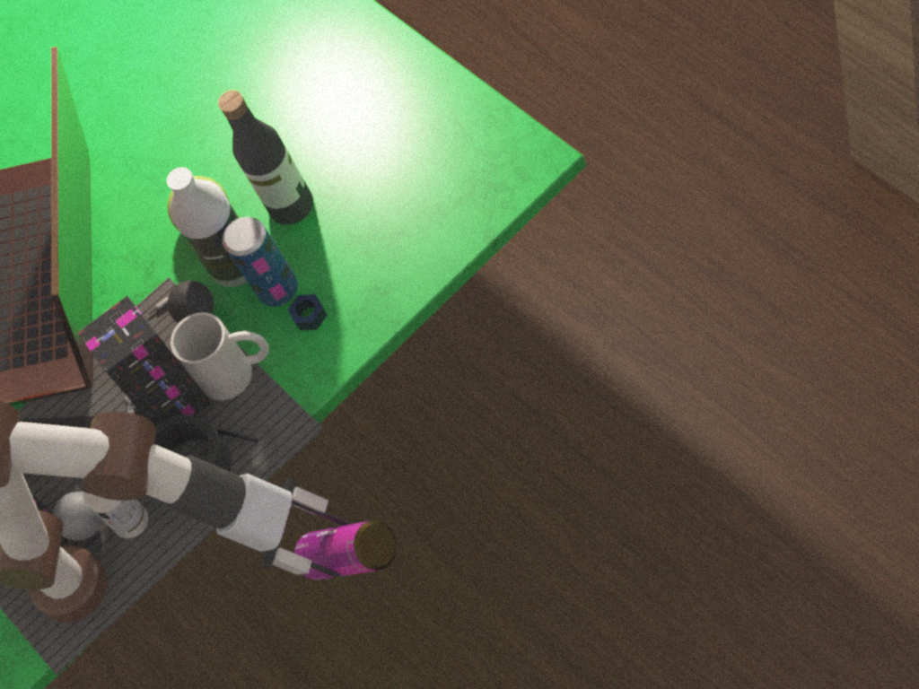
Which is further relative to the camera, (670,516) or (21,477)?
(670,516)

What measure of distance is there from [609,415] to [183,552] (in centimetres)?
105.3

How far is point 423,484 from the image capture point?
3.19m

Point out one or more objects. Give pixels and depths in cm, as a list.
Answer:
- can [260, 261]: 232.8 cm
- box [142, 363]: 224.0 cm

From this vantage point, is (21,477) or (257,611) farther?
(257,611)

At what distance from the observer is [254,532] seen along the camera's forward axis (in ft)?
6.76

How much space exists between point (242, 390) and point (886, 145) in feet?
4.18

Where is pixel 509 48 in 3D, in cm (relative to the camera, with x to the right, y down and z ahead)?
(8.9, -53.1, 355.9)

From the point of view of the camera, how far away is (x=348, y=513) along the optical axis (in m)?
3.20

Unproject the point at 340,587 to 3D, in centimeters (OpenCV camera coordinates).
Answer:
(-18.9, 38.5, 314.4)

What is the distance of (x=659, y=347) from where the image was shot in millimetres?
3209

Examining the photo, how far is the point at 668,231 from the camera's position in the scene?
3.31 metres

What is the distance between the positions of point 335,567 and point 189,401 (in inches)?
13.22

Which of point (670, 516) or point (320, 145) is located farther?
point (670, 516)

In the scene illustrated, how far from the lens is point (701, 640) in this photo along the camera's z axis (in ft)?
9.73

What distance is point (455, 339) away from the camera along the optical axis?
3.31 m

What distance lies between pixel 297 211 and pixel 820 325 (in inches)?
41.67

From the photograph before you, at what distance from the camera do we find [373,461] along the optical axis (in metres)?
3.23
